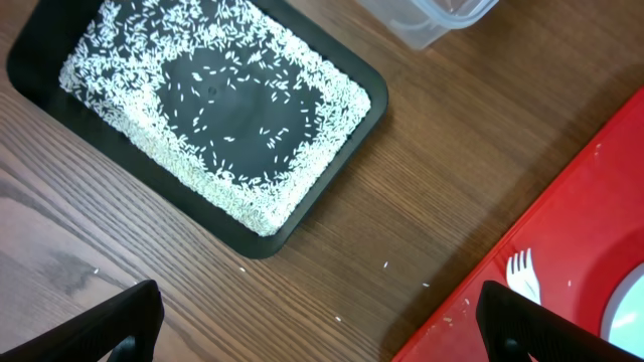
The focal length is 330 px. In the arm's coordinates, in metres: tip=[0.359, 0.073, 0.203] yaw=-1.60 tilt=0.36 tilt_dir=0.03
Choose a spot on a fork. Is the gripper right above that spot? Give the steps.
Fork: at (519, 275)
Going straight down, the gripper lands at: (326, 196)
Gap right in the image ≈ 0.184 m
Gap up in the image ≈ -0.073 m
Image right, in the arm's axes = (cos(yaw), sin(yaw)) = (cos(-1.60), sin(-1.60)) = (-0.029, -1.000)
Image up, in the arm's axes = (-sin(yaw), cos(yaw)) = (1.000, -0.029)
Move = gap right · image right + gap up · image up = 0.184 · (-0.029, -1.000) + (-0.073) · (1.000, -0.029) = (-0.078, -0.182) m
Goal = tip + move = (0.359, 0.073) + (-0.078, -0.182) = (0.281, -0.109) m
Length of the move = √((-0.078)² + (-0.182)²) = 0.198 m
Lined up (within 0.02 m)? 0.198 ≥ 0.02, so no
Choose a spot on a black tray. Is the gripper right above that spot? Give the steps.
Black tray: at (61, 16)
Going straight down, the gripper lands at: (326, 196)
Gap right in the image ≈ -0.227 m
Gap up in the image ≈ 0.154 m
Image right, in the arm's axes = (cos(yaw), sin(yaw)) = (cos(-1.60), sin(-1.60)) = (-0.029, -1.000)
Image up, in the arm's axes = (-sin(yaw), cos(yaw)) = (1.000, -0.029)
Move = gap right · image right + gap up · image up = -0.227 · (-0.029, -1.000) + 0.154 · (1.000, -0.029) = (0.161, 0.223) m
Goal = tip + move = (0.359, 0.073) + (0.161, 0.223) = (0.520, 0.296) m
Length of the move = √(0.161² + 0.223²) = 0.275 m
Lined up (within 0.02 m)? 0.275 ≥ 0.02, so no
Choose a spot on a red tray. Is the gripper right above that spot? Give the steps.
Red tray: at (580, 227)
Going straight down, the gripper lands at: (326, 196)
Gap right in the image ≈ 0.238 m
Gap up in the image ≈ -0.027 m
Image right, in the arm's axes = (cos(yaw), sin(yaw)) = (cos(-1.60), sin(-1.60)) = (-0.029, -1.000)
Image up, in the arm's axes = (-sin(yaw), cos(yaw)) = (1.000, -0.029)
Move = gap right · image right + gap up · image up = 0.238 · (-0.029, -1.000) + (-0.027) · (1.000, -0.029) = (-0.034, -0.237) m
Goal = tip + move = (0.359, 0.073) + (-0.034, -0.237) = (0.325, -0.164) m
Length of the move = √((-0.034)² + (-0.237)²) = 0.239 m
Lined up (within 0.02 m)? 0.239 ≥ 0.02, so no
